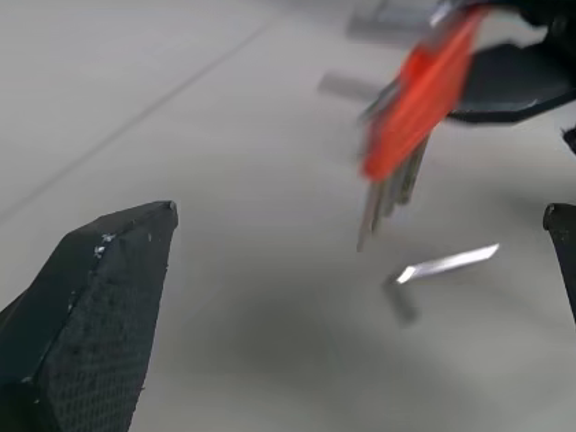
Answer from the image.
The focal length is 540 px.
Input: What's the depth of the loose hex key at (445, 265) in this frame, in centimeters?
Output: 26.6
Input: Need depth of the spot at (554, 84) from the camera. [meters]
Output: 0.153
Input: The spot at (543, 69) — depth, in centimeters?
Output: 15.6
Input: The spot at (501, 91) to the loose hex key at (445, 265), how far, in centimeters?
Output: 13.5
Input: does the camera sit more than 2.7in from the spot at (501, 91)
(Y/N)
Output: Y
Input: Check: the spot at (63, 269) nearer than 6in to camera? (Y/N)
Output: Y
